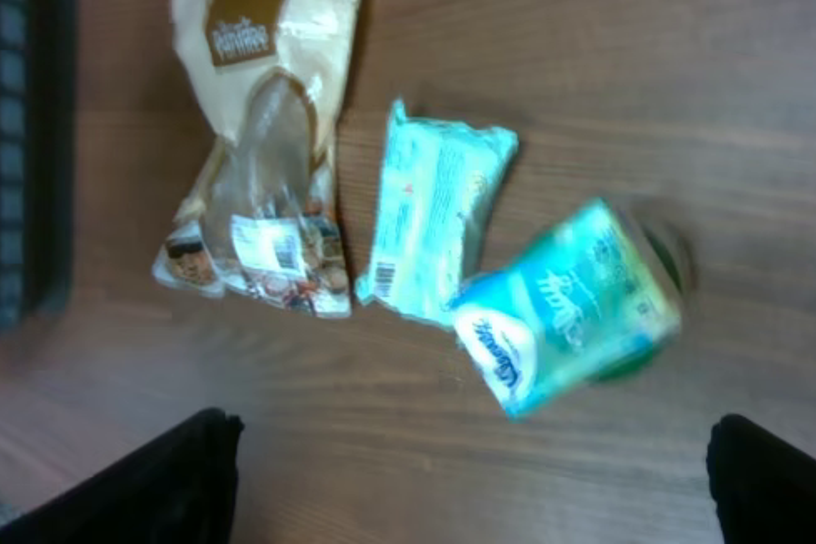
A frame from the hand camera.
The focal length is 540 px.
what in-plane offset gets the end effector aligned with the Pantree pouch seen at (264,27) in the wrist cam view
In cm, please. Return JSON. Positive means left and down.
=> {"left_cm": 13.8, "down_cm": -5.3}
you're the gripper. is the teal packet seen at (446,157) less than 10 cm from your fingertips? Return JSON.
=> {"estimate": false}
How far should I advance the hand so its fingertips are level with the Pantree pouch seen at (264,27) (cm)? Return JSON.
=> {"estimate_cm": 28.1}
